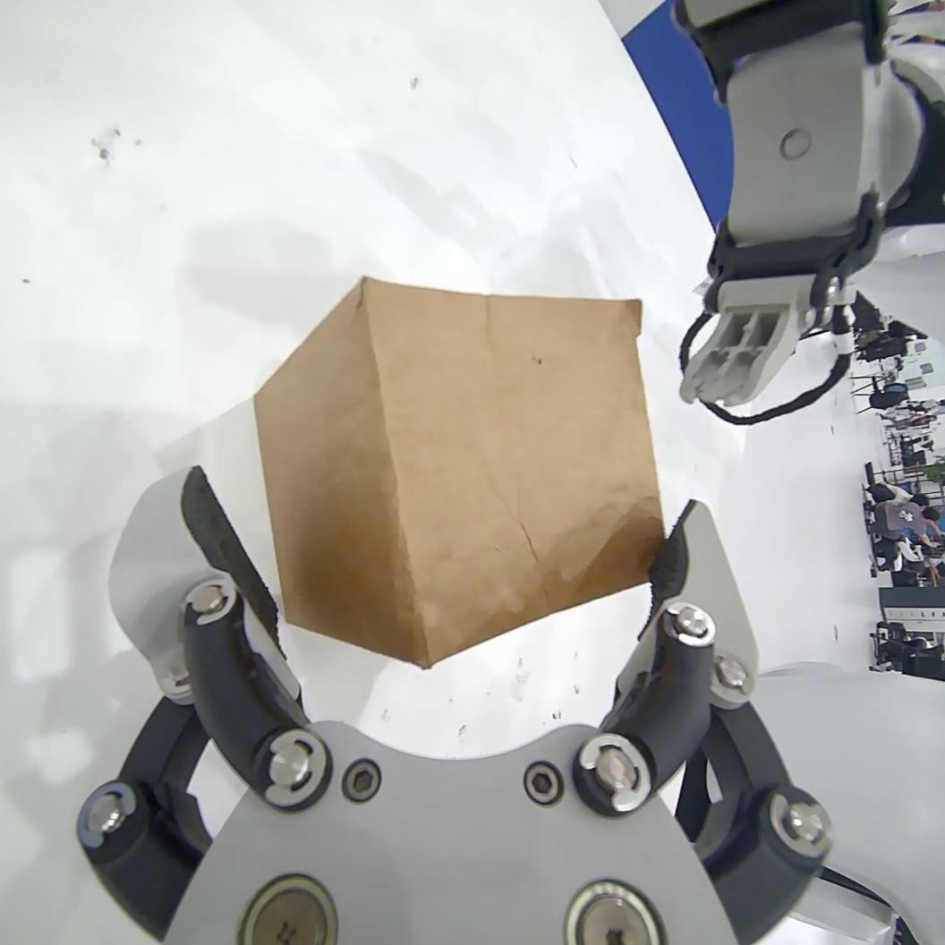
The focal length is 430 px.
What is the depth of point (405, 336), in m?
0.088
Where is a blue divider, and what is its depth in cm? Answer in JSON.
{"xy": [677, 80], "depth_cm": 74.1}
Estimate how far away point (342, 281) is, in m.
0.180
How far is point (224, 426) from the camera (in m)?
0.142
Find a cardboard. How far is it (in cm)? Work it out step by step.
Location: (459, 467)
Opposite edges: (440, 290), (476, 642)
Apparent size = sqrt((476 - 440)^2 + (642 - 290)^2) = 354 px
Real size ≈ 7.6 cm
Depth = focal length * real size / apparent size = 430 * 7.6 / 354 = 9.2 cm
